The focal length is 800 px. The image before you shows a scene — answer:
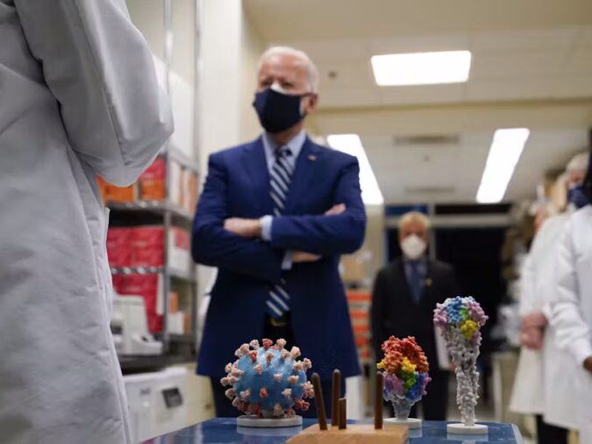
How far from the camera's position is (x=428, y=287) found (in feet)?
11.0

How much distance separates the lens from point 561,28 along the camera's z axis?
16.0 ft

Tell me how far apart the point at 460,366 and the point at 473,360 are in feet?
0.08

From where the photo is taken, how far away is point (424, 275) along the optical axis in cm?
371

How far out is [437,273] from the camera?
3411 millimetres

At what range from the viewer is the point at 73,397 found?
1074 mm

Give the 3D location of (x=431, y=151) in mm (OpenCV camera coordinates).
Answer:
(1461, -766, 8651)

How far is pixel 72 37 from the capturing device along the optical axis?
1.16m

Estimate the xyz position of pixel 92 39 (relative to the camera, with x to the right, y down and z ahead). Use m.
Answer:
(-0.29, -0.26, 1.15)

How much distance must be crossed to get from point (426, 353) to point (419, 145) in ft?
23.9

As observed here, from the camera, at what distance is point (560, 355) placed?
4.45 m

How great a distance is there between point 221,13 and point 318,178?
62.7 inches

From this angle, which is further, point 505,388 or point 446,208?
point 446,208

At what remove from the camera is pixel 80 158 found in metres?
1.24

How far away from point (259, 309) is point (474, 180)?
841cm

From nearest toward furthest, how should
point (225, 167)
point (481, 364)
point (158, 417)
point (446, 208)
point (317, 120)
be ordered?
point (481, 364)
point (225, 167)
point (158, 417)
point (317, 120)
point (446, 208)

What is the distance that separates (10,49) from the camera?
117 centimetres

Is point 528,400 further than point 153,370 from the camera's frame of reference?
Yes

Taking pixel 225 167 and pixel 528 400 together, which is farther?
pixel 528 400

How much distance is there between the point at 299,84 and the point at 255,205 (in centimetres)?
38

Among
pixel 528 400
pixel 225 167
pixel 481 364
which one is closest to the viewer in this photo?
pixel 481 364

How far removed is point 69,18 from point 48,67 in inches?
3.1

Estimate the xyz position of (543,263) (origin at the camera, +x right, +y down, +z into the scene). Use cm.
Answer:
(152, 25, 491)
